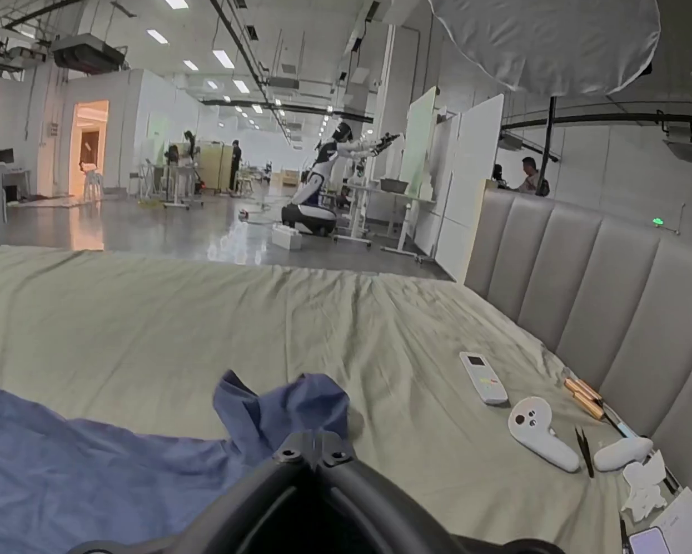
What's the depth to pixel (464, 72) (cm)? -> 579.0 cm
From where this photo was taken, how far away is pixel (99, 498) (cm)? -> 17.8 cm
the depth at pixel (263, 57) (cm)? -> 643.4 cm
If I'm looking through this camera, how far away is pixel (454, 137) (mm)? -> 3261 mm
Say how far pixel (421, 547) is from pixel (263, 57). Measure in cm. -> 866.3 cm
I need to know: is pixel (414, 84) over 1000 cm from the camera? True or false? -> false
